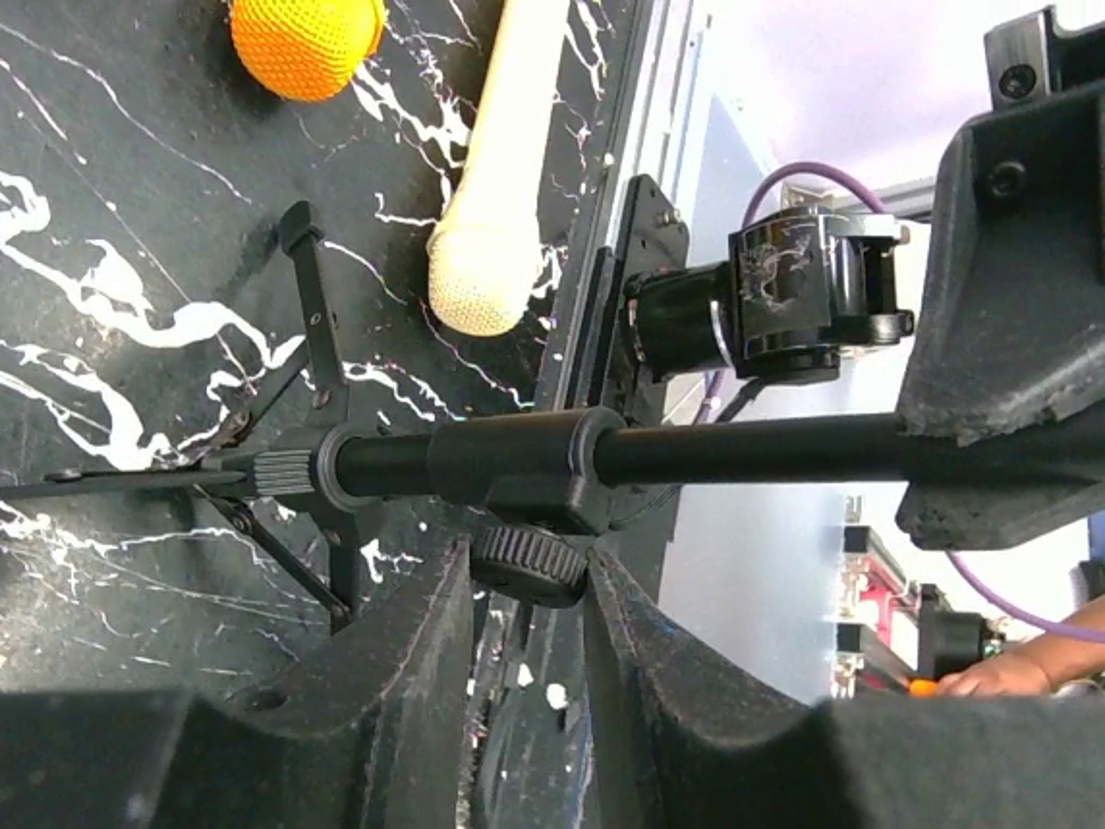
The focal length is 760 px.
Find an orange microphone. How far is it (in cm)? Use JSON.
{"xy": [304, 49], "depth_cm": 24.6}
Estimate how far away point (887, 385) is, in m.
0.88
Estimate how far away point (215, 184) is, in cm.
25.7
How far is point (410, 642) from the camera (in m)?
0.09
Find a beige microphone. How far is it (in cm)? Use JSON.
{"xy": [483, 246], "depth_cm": 30.8}
